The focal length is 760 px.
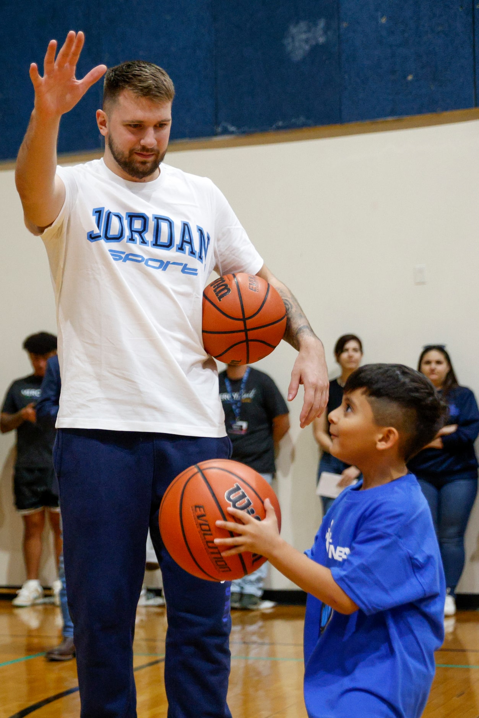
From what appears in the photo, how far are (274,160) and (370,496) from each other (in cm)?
501

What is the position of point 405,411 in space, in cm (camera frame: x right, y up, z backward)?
(45, -14, -208)

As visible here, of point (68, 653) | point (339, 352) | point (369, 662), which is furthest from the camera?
point (339, 352)

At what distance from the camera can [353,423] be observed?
2.08m

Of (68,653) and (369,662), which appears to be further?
(68,653)

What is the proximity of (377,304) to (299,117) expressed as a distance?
5.77 ft

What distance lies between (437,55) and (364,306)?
6.93ft

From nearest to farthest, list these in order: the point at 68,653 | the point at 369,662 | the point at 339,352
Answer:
the point at 369,662, the point at 68,653, the point at 339,352

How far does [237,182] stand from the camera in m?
6.66

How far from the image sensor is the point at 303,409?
2055 mm

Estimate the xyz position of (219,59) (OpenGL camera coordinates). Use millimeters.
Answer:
(-179, 2652, -6734)

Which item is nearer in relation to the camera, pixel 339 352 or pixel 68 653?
pixel 68 653

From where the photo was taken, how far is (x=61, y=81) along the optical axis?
1.74 meters

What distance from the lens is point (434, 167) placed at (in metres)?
6.14

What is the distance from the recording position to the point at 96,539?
192cm

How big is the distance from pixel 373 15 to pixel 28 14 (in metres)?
3.30

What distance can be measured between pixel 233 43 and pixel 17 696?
214 inches

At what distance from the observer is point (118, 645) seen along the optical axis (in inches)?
76.1

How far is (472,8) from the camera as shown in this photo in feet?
20.0

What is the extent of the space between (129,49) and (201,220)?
17.9 feet

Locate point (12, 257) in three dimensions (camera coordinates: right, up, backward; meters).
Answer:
(-2.16, 0.96, -7.24)

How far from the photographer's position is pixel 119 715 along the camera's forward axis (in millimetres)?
1910

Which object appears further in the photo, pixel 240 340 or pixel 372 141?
pixel 372 141
